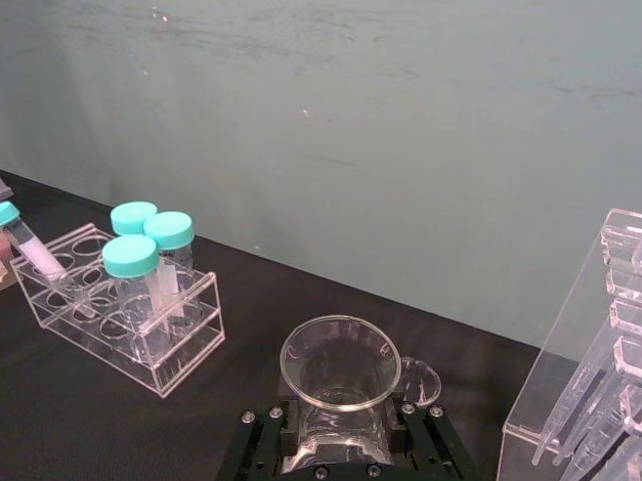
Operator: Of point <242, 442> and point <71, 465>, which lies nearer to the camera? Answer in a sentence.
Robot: Between point <242, 442> and point <71, 465>, the one more in the foreground is point <242, 442>.
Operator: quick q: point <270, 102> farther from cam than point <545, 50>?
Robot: yes
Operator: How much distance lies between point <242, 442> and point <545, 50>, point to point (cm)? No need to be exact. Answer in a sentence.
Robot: The actual distance between point <242, 442> and point <545, 50> is close to 63 centimetres.
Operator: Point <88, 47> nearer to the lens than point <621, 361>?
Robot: no
